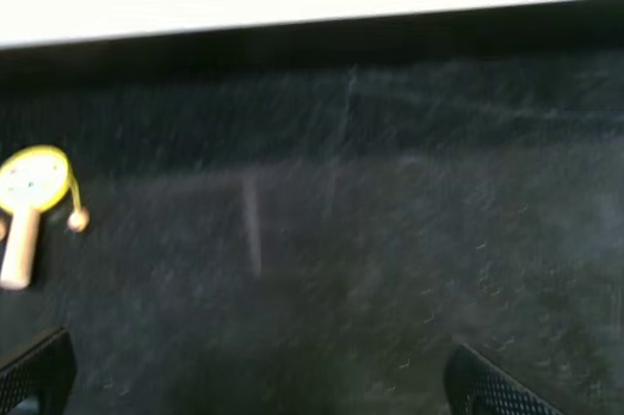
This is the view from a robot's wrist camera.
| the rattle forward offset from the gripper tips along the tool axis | 6.4 inches |
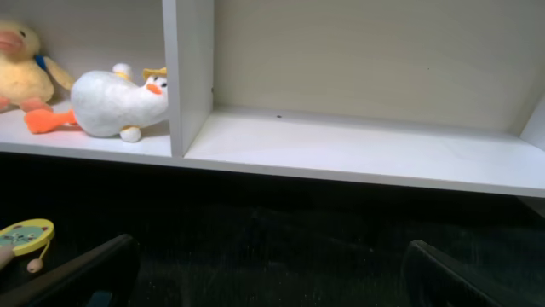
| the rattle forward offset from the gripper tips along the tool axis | 5.3 inches |
